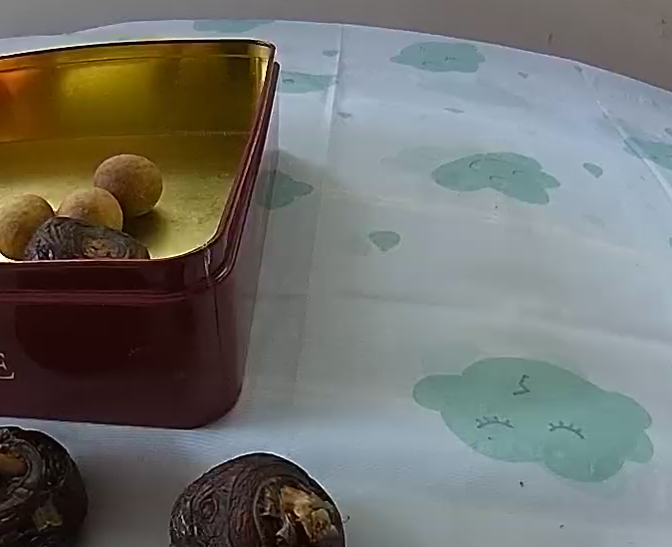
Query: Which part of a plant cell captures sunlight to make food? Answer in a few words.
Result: The chloroplasts
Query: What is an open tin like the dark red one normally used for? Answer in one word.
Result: Storage
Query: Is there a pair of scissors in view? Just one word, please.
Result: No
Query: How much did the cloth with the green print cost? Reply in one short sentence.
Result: I can't tell its price from the photo.
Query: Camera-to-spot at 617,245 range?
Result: 24.5 cm
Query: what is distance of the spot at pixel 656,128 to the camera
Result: 38.7 cm
